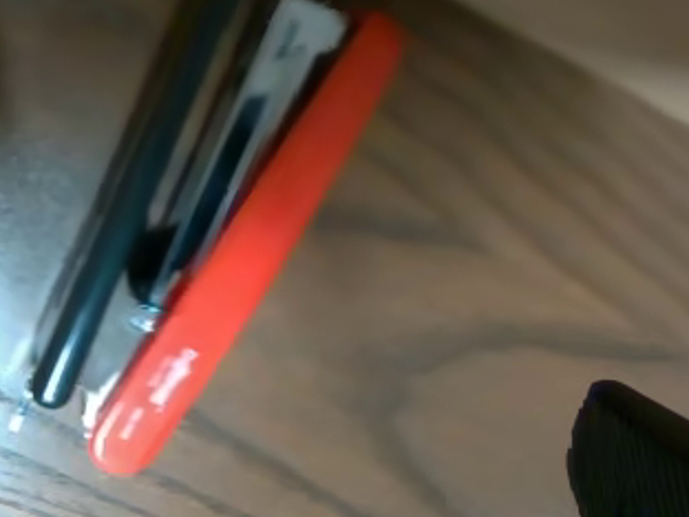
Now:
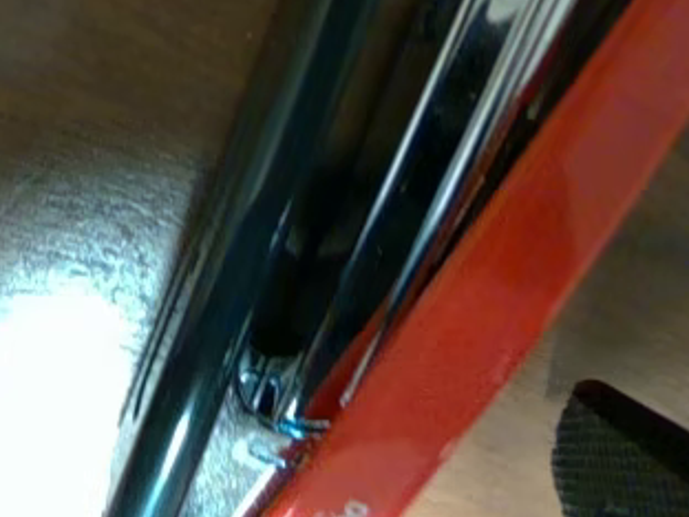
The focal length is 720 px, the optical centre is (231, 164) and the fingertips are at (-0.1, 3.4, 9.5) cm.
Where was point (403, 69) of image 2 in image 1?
[221, 109]
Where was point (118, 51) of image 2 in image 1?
[59, 84]
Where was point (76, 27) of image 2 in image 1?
[34, 69]
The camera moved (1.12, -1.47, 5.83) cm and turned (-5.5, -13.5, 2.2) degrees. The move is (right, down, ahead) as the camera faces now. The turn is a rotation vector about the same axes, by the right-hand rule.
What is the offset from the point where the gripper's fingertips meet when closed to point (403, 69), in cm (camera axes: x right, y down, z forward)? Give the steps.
Match in image 1: (221, 109)
Lens distortion: small
Without the rotation = (221, 109) rotated by (5.5, 13.5, -2.2) degrees = (391, 33)
Parallax in y = 33 - 69 = -36 px
Pixels from centre = 33 - 164 = -131 px
Depth = (focal length * move down - pixels from centre * move ahead) / parallax = (720 * (-1.47) - (-131) * 5.83) / (-36) = (-1058.4 - (-763.73)) / (-36) = -294.67 / (-36) = 8.2 cm
Right of the camera = (x - centre x) * depth / focal length = (403 - 231) * 8.2 / 720 = 2.0 cm
Down from the camera = (y - centre y) * depth / focal length = (69 - 164) * 8.2 / 720 = -1.1 cm
From the fingertips = (right, down, depth) - fingertips = (2.0, -1.1, 8.2) - (-0.1, 3.4, 9.5) = (2.1, -4.5, -1.3) cm
Between the fingers? no
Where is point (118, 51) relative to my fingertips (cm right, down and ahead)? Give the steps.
Match in image 1: (59, 84)
Lens distortion: small
Without the rotation = (59, 84) rotated by (5.5, 13.5, -2.2) degrees = (226, 19)
Parallax in x = 226 - 118 = 108 px
Pixels from centre = 226 - 231 = -5 px
Depth = (focal length * move right - pixels from centre * move ahead) / parallax = (720 * 1.12 - (-5) * 5.83) / 108 = (806.4 - (-29.15)) / 108 = 835.55 / 108 = 7.7 cm
Right of the camera = (x - centre x) * depth / focal length = (118 - 231) * 7.7 / 720 = -1.2 cm
Down from the camera = (y - centre y) * depth / focal length = (51 - 164) * 7.7 / 720 = -1.2 cm
From the fingertips = (right, down, depth) - fingertips = (-1.2, -1.2, 7.7) - (-0.1, 3.4, 9.5) = (-1.1, -4.6, -1.8) cm
Between the fingers? no
